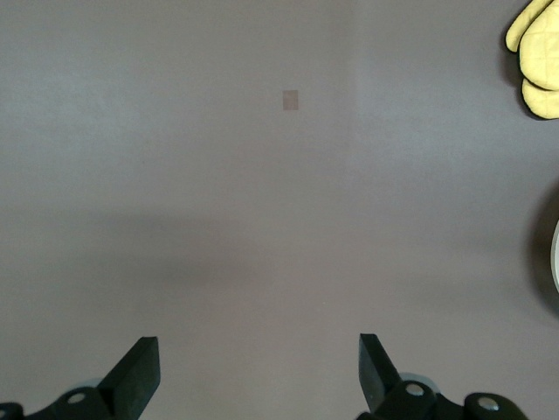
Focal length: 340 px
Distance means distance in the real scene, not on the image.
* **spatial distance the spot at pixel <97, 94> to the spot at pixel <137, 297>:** 0.332m
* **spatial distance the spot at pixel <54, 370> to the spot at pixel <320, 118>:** 0.623m
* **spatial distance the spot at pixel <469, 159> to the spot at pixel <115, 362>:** 0.677m
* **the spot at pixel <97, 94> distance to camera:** 0.519m
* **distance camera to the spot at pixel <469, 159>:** 0.524m
